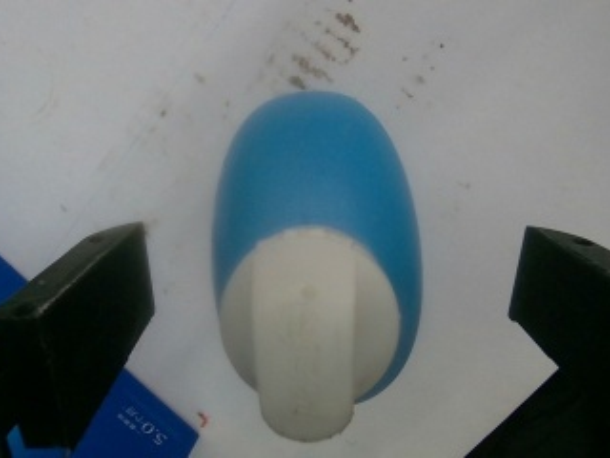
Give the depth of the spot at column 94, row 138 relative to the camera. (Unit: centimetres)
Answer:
approx. 26.2 centimetres
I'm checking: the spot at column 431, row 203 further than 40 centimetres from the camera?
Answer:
no
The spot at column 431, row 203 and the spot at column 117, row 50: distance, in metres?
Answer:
approx. 0.217 metres
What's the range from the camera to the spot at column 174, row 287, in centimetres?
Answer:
approx. 27.2 centimetres
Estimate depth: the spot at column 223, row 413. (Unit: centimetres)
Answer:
approx. 28.2 centimetres
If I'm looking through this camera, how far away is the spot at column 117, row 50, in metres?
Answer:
approx. 0.254 metres
